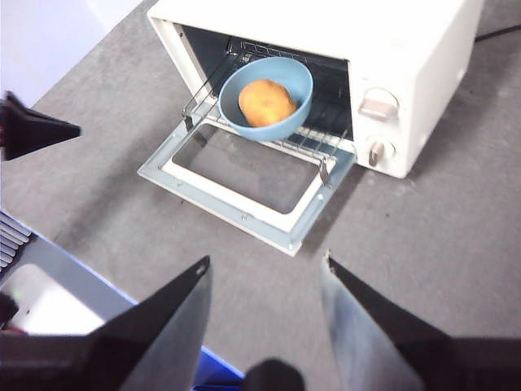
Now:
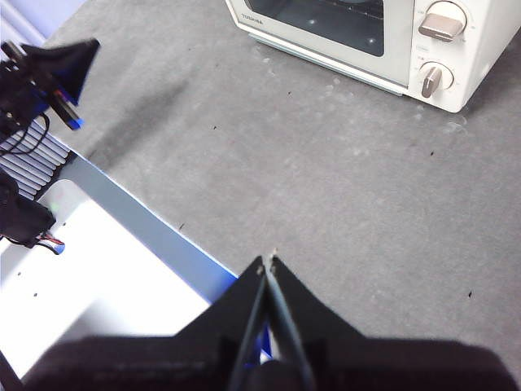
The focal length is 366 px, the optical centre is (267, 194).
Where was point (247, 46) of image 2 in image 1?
[209, 124]
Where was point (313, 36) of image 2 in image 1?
hidden
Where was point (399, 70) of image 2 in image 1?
[348, 143]
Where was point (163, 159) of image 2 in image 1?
[130, 236]
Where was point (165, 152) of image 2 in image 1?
[133, 229]
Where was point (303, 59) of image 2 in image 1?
hidden
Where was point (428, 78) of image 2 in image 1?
[372, 151]
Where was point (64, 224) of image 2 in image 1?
[28, 312]
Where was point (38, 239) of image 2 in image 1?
[0, 331]
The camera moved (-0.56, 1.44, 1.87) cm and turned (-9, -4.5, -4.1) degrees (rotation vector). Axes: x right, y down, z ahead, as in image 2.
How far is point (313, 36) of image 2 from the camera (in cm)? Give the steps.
Same point in image 1: hidden, so can't triangulate
Depth ≈ 48.0 cm
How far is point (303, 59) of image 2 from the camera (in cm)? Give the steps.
Same point in image 1: hidden, so can't triangulate
Depth ≈ 55.2 cm
